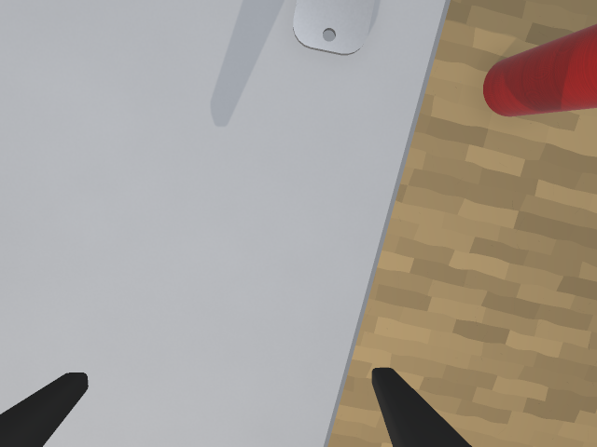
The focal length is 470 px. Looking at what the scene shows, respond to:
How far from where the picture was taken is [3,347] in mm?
165

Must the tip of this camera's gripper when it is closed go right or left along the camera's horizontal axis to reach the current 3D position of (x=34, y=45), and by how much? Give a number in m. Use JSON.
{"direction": "left", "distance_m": 0.063}

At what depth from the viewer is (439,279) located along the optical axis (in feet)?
2.599

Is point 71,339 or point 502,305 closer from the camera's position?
point 71,339

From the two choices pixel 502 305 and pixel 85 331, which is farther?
pixel 502 305

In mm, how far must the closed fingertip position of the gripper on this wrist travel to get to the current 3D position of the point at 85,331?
66

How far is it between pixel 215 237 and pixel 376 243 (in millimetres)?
54

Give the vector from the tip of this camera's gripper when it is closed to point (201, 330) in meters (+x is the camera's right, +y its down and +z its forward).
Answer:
(-0.015, -0.005, 0.036)

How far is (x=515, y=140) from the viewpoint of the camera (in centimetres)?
75.3

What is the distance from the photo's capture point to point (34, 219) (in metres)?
0.157

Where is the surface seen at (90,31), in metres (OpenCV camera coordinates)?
(-0.064, -0.060, 0.147)

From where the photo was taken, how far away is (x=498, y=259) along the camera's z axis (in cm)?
78.7

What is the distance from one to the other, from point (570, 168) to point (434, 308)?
0.315 meters

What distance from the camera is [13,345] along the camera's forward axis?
165 mm

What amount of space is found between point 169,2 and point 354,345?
5.05 inches

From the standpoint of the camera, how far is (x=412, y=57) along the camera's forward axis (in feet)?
0.490

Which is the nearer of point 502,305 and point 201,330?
point 201,330

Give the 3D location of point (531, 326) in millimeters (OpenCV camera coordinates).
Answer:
(397, 176, 809)

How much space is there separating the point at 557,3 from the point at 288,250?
0.765 m

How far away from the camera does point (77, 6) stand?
0.146 metres

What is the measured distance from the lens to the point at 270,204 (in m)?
0.157

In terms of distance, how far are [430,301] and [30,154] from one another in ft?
2.402

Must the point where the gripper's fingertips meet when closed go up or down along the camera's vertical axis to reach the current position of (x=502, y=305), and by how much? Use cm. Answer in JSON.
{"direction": "down", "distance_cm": 9.7}

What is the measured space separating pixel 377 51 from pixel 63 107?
0.101 m

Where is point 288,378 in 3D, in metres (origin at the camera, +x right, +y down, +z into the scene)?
(-0.003, 0.055, 0.168)
